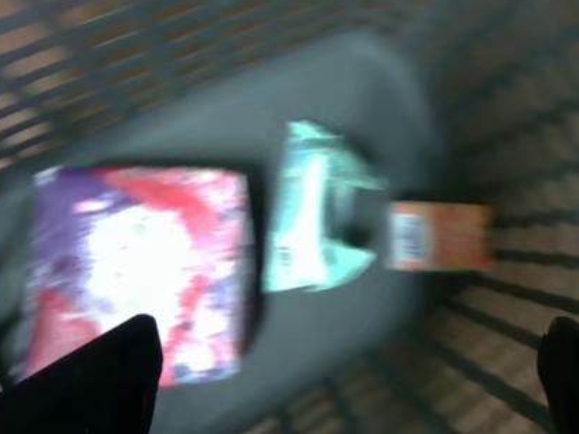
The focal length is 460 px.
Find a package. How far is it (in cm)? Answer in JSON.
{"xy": [141, 229], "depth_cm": 27.7}
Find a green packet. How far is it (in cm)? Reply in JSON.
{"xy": [314, 261], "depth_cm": 31.7}
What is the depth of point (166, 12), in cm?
23.4
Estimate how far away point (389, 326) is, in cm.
35.6
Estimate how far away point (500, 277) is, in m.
0.344
